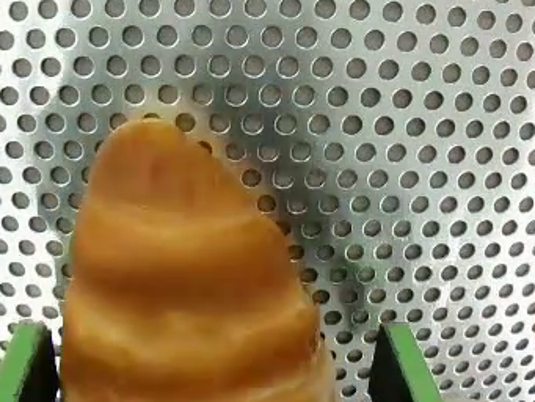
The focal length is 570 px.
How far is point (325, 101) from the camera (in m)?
0.134
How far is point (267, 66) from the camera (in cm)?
13.1
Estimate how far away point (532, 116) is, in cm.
13.3
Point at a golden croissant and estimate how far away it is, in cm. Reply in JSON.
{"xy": [190, 368], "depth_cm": 11.2}
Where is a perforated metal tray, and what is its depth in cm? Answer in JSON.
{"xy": [418, 21], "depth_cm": 12.7}
